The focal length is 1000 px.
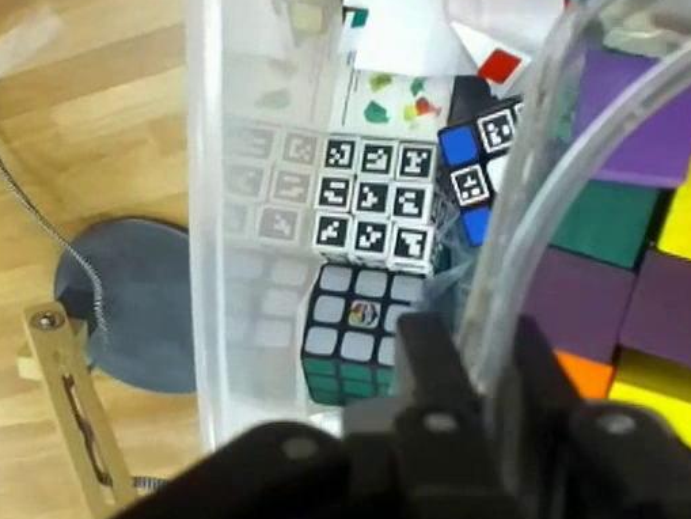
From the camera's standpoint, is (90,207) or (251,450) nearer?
(251,450)

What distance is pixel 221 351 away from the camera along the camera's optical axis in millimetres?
359

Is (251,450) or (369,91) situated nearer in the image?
(251,450)

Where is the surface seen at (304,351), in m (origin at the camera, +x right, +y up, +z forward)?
(-0.020, -0.044, 0.473)

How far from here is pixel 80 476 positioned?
55.9cm

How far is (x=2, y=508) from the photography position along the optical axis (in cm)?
88.6

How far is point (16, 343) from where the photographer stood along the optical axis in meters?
0.777

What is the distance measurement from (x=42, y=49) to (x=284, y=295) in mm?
303

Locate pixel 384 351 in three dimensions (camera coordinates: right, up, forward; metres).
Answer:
(0.018, -0.043, 0.465)

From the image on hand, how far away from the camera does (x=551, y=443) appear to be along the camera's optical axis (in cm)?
13.8

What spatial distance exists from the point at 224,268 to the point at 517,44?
18.5 centimetres

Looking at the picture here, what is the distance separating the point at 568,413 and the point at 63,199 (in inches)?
24.00

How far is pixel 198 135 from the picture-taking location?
31.5 cm

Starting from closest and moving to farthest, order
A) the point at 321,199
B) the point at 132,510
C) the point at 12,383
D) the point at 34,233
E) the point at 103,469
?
the point at 132,510 < the point at 321,199 < the point at 103,469 < the point at 34,233 < the point at 12,383

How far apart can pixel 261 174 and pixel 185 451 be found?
46.0 centimetres

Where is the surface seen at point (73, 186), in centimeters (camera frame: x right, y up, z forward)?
(-19.0, 5.1, 68.9)

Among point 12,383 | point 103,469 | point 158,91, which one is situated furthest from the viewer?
point 12,383

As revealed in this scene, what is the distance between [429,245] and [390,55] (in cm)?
8.7

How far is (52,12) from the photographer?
0.626m

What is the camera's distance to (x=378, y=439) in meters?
0.134

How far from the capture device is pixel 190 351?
2.343ft

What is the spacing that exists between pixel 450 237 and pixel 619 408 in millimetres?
339

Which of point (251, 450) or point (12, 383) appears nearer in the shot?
point (251, 450)
